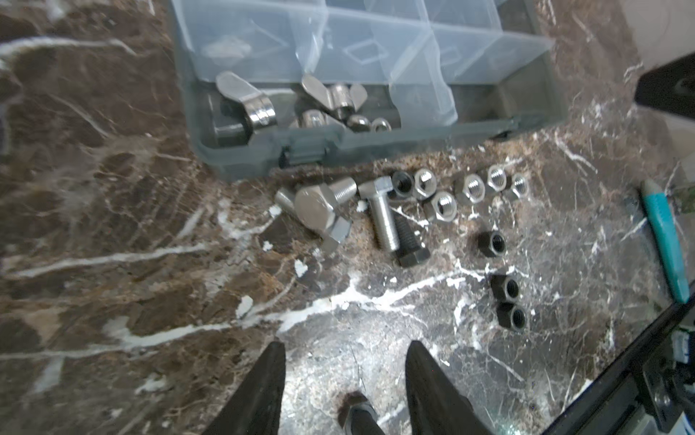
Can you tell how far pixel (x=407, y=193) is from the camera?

Approximately 18.9 cm.

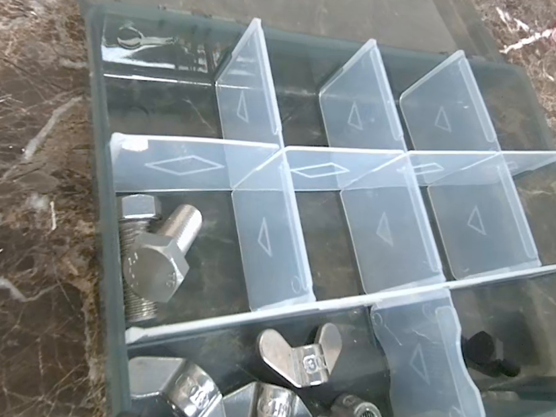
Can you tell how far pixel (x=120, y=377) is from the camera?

Approximately 14.8 cm.

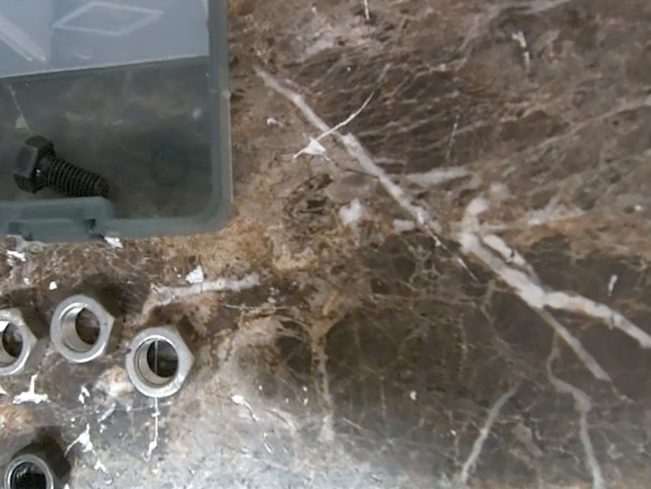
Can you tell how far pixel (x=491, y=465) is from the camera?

Approximately 17.8 cm.

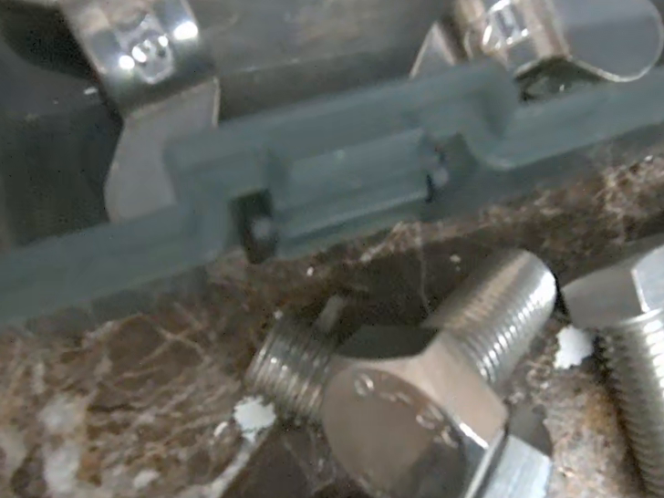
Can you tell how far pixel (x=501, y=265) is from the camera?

Approximately 10.7 cm.

